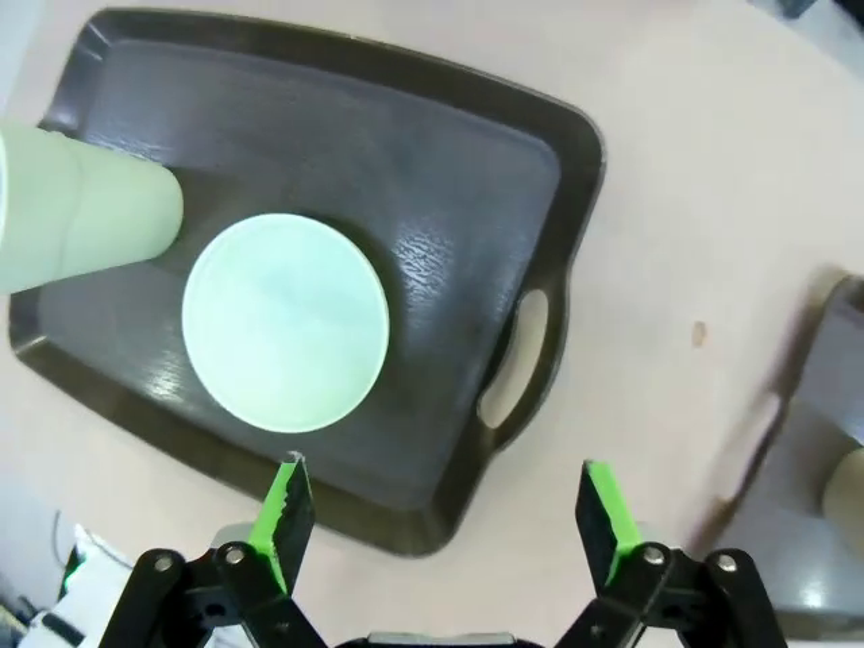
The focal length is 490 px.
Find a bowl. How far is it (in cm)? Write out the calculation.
Pixel: (286, 321)
Edge pixels: (285, 213), (285, 432)
Size in the image = 432 − 213 = 219 px
Physical size ≈ 11.4 cm
Distance = focal length × physical size / size in the image = 490 × 11.4 / 219 = 25.5 cm
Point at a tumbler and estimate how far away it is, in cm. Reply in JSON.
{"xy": [81, 224], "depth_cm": 18.2}
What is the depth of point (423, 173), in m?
0.273
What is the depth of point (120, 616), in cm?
6.8
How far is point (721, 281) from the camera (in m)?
0.269
